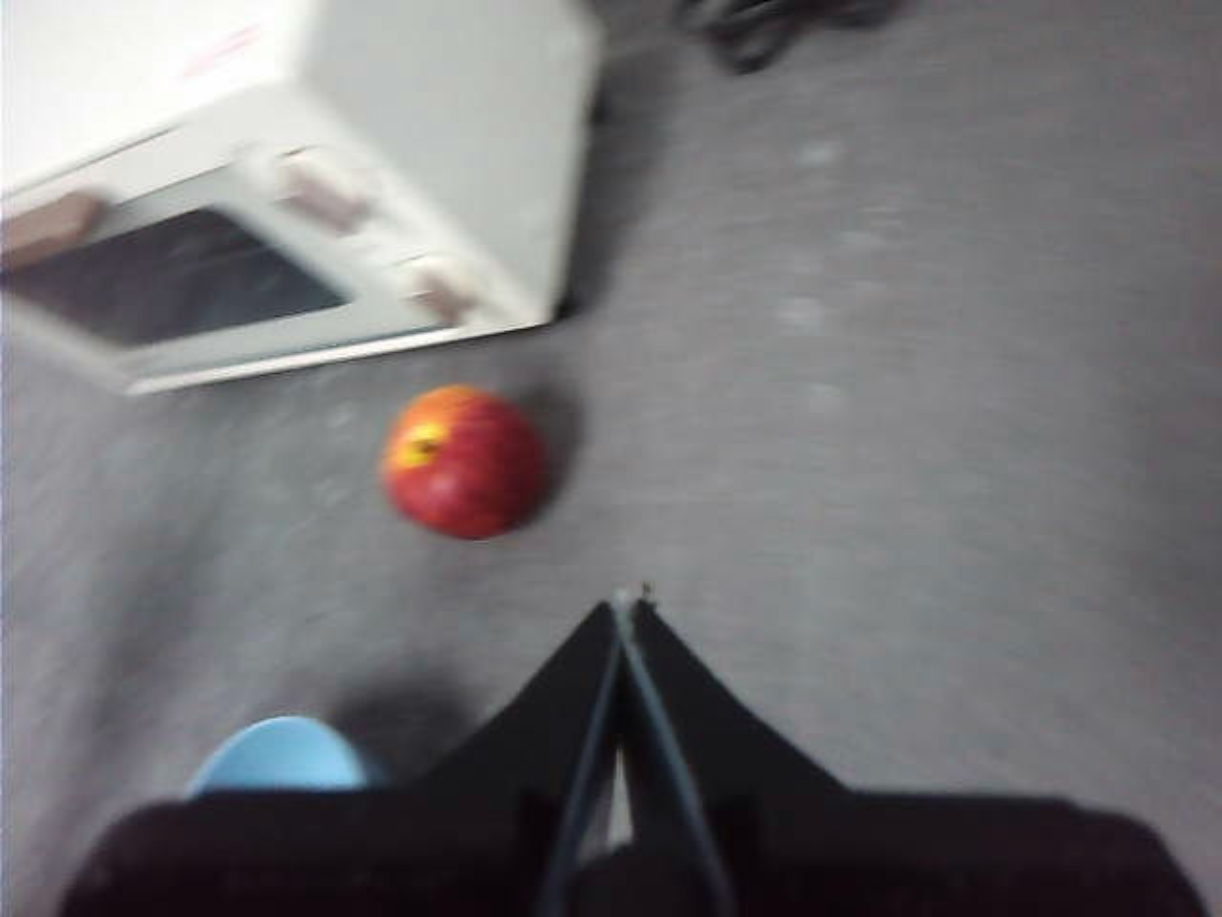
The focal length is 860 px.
Measured across, the apple at x=464, y=463 comes to 0.080 m.
The depth of the apple at x=464, y=463 is 0.390 m.
The range from the camera to the bowl at x=277, y=755 is 0.407 m.
